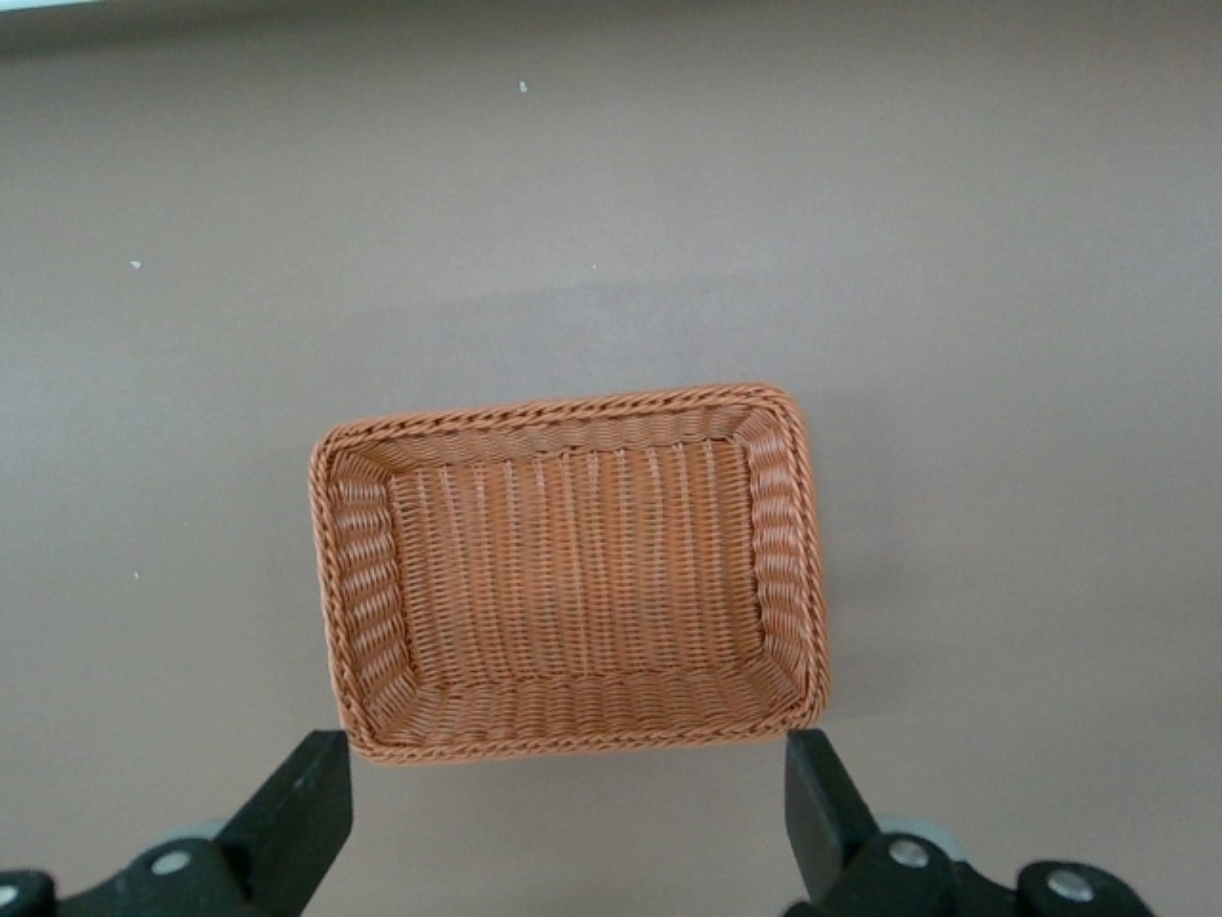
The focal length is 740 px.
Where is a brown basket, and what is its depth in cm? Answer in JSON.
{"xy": [583, 574], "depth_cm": 55.1}
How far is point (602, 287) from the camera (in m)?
0.545
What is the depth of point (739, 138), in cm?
53.6
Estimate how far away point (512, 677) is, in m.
0.558
